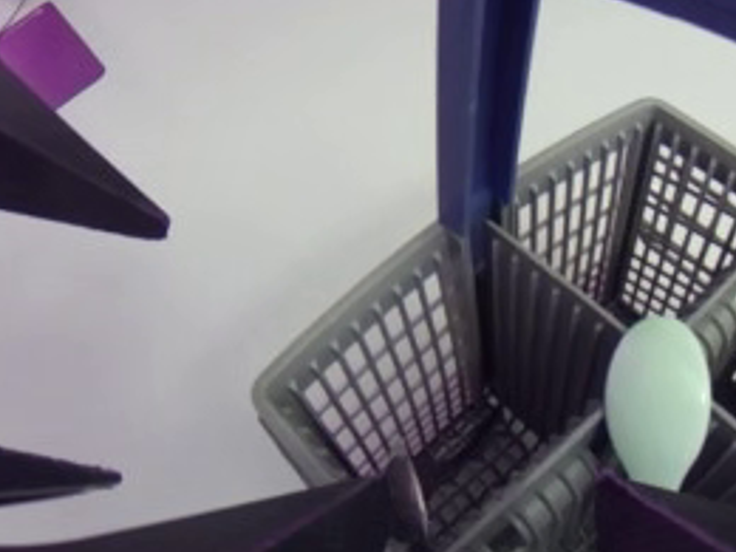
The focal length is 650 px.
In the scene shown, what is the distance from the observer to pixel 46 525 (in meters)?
0.265

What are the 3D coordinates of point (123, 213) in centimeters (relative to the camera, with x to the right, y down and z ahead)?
(-6.5, -1.7, 16.2)

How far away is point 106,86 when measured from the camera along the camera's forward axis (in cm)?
46.5

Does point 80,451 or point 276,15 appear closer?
point 80,451

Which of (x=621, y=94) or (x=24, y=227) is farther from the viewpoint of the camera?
(x=24, y=227)

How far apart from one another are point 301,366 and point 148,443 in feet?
0.532

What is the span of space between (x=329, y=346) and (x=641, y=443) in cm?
7.7

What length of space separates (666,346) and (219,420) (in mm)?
207

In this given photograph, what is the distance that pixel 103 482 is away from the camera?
5.17 inches

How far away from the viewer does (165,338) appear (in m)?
0.312

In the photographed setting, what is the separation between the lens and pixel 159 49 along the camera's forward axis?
1.569 ft

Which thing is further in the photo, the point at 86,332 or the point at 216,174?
the point at 216,174

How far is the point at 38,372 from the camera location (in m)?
0.317

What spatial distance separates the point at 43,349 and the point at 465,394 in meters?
0.240

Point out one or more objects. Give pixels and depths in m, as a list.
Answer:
- pale green spoon [655,400]: 0.126 m
- blue handle [488,100]: 0.141 m

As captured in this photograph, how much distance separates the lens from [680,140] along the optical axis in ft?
0.599

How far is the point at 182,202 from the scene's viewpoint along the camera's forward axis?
0.366 meters

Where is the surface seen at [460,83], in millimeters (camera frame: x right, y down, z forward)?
(19, -42, 135)
